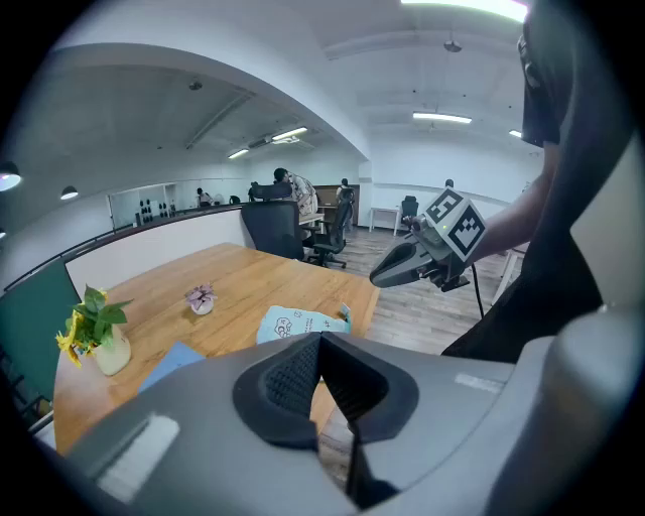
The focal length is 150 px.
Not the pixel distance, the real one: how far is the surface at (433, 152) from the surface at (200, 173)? ~7.42 metres
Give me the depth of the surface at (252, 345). ~0.28 metres
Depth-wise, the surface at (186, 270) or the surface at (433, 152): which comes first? the surface at (186, 270)
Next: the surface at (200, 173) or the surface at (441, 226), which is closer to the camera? the surface at (441, 226)
